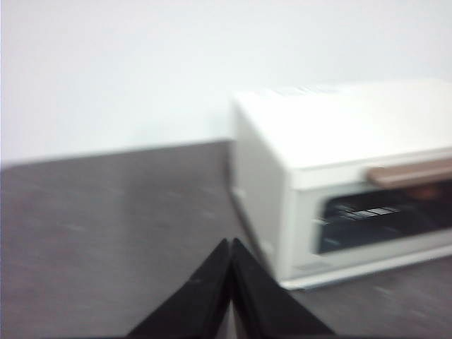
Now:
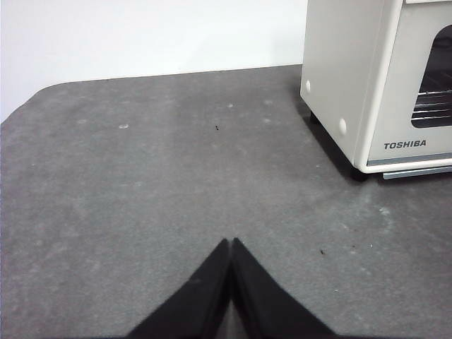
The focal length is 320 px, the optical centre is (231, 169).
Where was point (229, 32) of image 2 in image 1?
[171, 116]
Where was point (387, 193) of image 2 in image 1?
[303, 298]
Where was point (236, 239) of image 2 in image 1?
on the gripper
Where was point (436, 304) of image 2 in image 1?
out of view
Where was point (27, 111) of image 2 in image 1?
out of view
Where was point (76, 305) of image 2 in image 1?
out of view
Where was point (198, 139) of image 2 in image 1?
[147, 243]
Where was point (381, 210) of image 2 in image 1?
hidden
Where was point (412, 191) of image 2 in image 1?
[321, 294]
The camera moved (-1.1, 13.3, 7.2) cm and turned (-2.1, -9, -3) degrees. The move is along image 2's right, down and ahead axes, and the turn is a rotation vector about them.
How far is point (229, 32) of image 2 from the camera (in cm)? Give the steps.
Same point in image 1: (171, 116)
Lens distortion: small
With the camera's turn undone = (171, 116) rotated by (2.1, 9, 3) degrees = (225, 103)
Disparity in y = 103 − 32 = 71 px
Pixels from centre = 103 − 169 = -66 px
Depth = (focal length × move down − pixels from centre × move ahead) / disparity = (320 × 13.3 − (-66) × 7.2) / 71 = (4256 − (-475.2)) / 71 = 4731.2 / 71 = 66.6 cm
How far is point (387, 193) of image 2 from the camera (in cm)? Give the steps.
Same point in image 1: (303, 298)
Lens distortion: small
With the camera's turn undone = (303, 298) rotated by (2.1, 9, 3) degrees = (350, 295)
Disparity in y = 295 − 193 = 102 px
Pixels from centre = 295 − 169 = 126 px
Depth = (focal length × move down − pixels from centre × move ahead) / disparity = (320 × 13.3 − 126 × 7.2) / 102 = (4256 − 907.2) / 102 = 3348.8 / 102 = 32.8 cm
